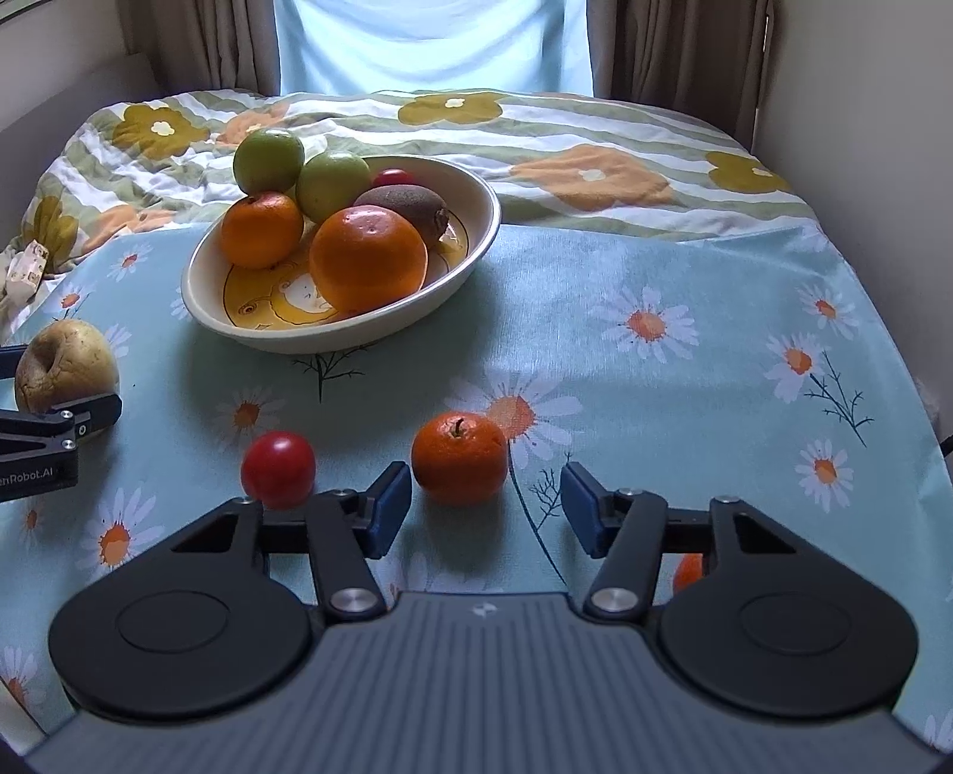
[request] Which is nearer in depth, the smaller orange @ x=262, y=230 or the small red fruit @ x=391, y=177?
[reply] smaller orange
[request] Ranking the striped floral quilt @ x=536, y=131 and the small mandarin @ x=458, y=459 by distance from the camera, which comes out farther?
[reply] striped floral quilt
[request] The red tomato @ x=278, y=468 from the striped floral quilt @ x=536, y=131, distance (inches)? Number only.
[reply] 36.6
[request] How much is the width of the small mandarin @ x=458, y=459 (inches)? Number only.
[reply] 1.4
